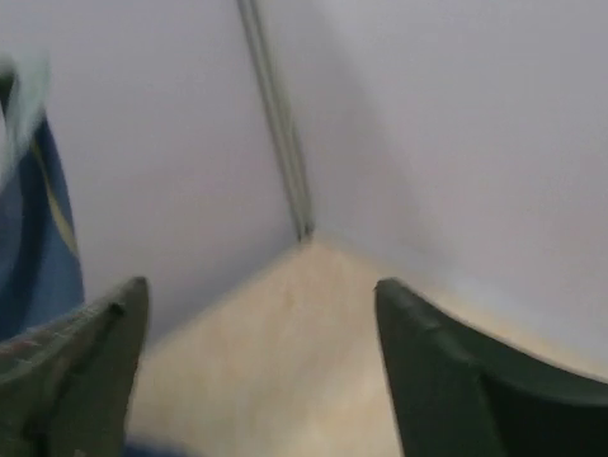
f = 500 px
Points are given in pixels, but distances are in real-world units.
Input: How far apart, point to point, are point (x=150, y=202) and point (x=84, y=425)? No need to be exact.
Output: roughly 797 mm
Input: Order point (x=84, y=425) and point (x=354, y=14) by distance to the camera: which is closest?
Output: point (x=84, y=425)
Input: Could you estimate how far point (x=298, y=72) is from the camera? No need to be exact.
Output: roughly 864 mm
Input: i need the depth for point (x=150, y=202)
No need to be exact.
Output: roughly 845 mm
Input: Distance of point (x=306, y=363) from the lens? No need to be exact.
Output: roughly 781 mm
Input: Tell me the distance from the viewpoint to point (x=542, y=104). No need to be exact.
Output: roughly 578 mm
